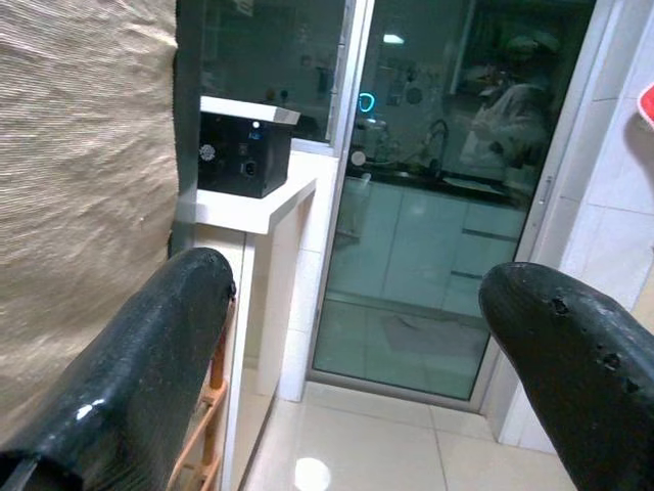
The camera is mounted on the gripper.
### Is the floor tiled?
Yes, the floor has pale, shiny tiles.

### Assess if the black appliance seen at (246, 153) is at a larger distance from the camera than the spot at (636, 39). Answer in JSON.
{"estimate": false}

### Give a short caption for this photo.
Black gripper fingers before a glass door

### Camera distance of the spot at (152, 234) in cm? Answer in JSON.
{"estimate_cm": 43}

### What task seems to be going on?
The gripper seems to be moving through a room near a glass door, with nothing held between its fingers.

